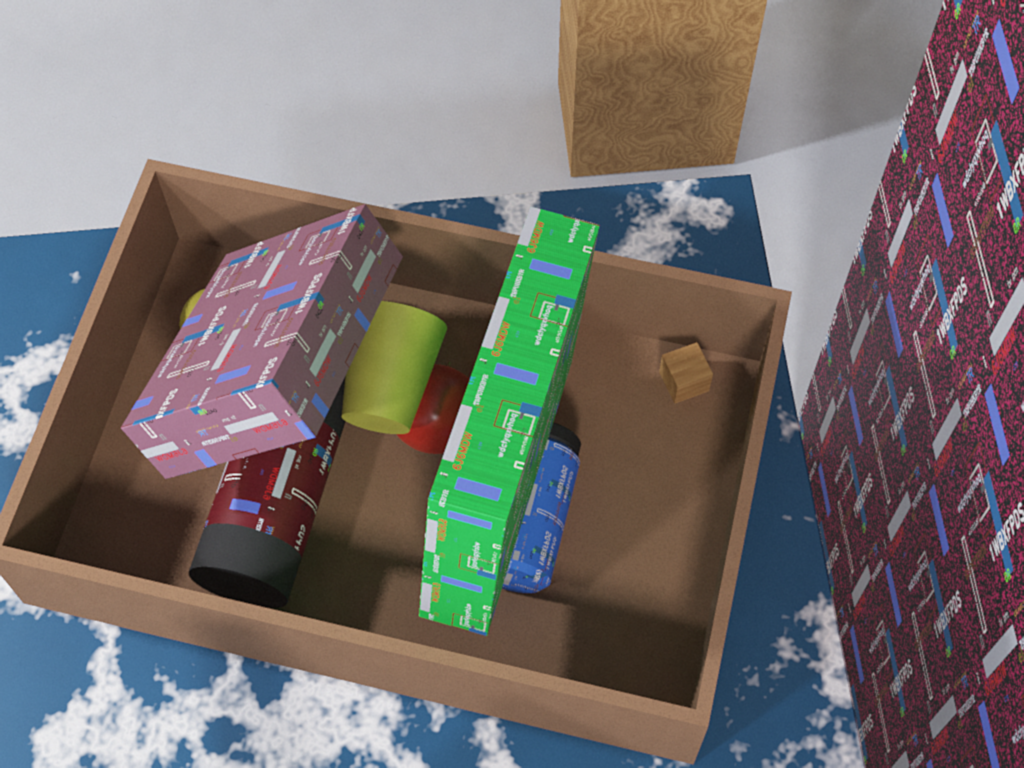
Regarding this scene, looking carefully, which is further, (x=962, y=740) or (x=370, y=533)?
(x=962, y=740)

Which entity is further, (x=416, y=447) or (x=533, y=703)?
(x=416, y=447)

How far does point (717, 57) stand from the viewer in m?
2.204

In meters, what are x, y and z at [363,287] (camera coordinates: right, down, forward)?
(-0.124, -0.081, 1.366)

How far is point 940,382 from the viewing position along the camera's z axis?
1552 mm

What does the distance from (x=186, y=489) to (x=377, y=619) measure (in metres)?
0.217

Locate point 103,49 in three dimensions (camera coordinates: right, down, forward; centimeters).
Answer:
(-63.5, -52.0, 254.4)

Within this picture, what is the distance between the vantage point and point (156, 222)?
1534 mm

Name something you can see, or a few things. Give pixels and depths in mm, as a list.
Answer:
- box (505,422): 1205 mm

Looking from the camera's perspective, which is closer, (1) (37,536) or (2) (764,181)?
(1) (37,536)

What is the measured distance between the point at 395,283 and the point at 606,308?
21.0 cm

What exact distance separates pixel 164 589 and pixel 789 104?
1487mm

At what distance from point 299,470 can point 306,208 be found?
0.822 feet

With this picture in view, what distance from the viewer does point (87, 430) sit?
147.3 cm

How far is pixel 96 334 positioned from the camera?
1445 mm

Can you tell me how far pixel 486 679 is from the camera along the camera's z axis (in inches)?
51.15

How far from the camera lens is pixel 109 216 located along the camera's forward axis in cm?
240.6

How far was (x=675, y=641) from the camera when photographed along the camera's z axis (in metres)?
1.420
